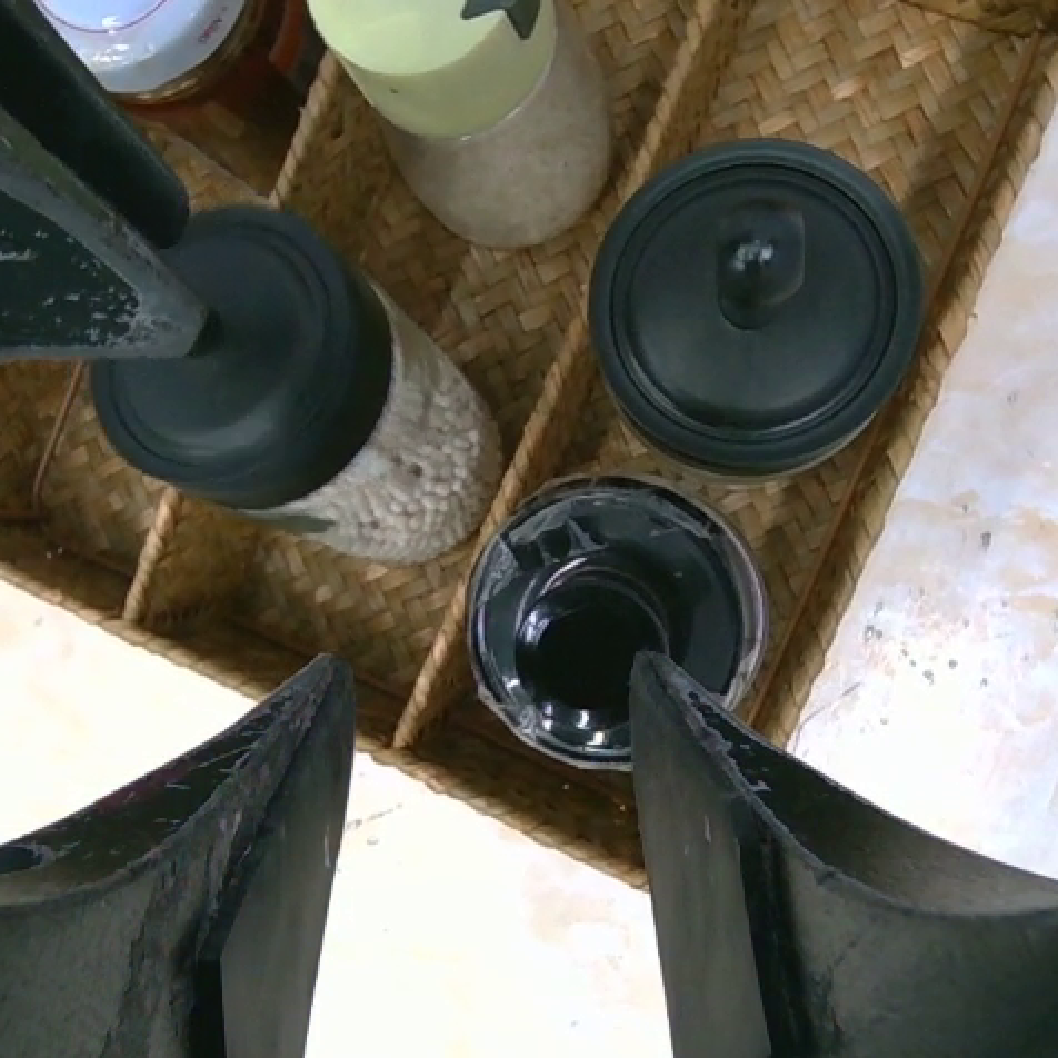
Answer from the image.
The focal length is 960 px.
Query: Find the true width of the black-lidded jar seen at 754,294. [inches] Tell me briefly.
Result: About 2.4 inches across.
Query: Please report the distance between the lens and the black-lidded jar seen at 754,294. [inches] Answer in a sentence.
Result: The camera is 5.7 inches from the black-lidded jar seen at 754,294.
